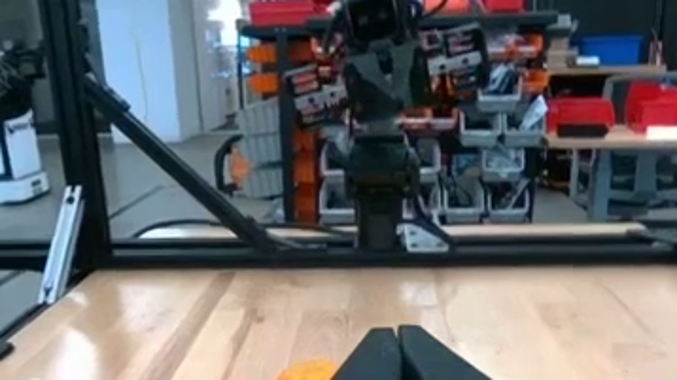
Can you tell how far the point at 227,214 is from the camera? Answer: Close to 29.3 in.
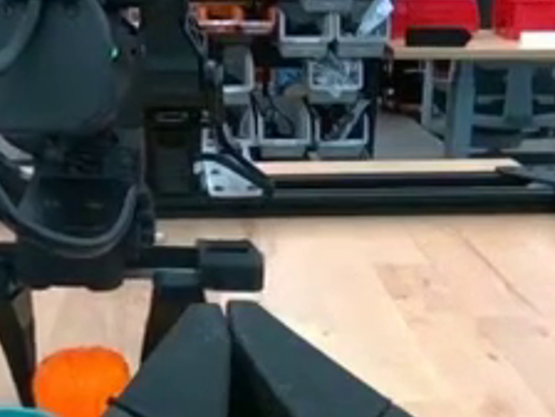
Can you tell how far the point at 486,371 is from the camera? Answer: Close to 19.6 in.
